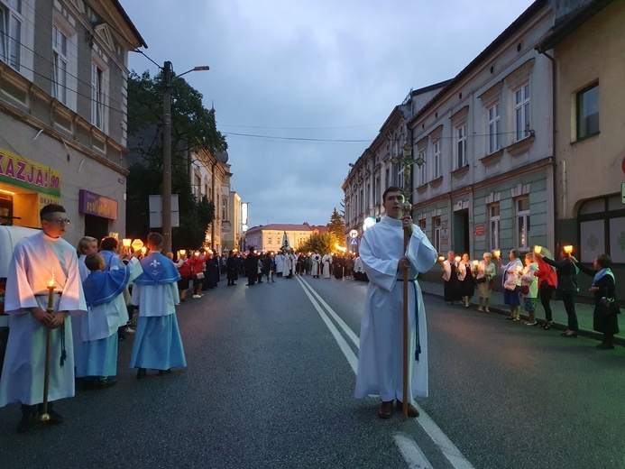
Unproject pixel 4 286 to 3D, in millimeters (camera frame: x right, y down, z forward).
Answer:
(-3551, 597, 6176)

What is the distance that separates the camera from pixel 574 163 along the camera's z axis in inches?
611

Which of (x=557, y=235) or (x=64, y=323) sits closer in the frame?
(x=64, y=323)

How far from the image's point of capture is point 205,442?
416 centimetres

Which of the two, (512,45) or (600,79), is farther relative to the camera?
(512,45)

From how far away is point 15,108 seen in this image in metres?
12.0

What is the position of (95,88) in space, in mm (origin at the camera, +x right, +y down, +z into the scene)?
(-7078, -4743, 17469)

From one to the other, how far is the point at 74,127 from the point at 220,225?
38.9 metres

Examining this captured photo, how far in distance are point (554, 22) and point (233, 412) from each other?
16.2 m

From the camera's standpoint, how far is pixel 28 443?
417 centimetres

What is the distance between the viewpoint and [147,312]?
259 inches

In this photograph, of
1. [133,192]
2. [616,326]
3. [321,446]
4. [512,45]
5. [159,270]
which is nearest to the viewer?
[321,446]

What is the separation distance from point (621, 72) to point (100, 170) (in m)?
15.5

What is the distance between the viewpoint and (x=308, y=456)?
12.6ft

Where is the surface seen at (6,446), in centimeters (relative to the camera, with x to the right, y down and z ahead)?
(-233, 162, 408)

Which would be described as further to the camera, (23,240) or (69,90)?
(69,90)

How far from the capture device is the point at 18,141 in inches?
486

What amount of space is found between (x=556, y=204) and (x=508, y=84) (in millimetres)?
5573

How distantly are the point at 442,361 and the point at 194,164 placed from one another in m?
35.1

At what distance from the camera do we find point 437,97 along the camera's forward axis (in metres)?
26.5

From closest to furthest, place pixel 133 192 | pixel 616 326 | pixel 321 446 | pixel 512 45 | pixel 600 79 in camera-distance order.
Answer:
pixel 321 446 → pixel 616 326 → pixel 600 79 → pixel 512 45 → pixel 133 192

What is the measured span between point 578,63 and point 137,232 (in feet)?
75.3

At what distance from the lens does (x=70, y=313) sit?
15.8 feet
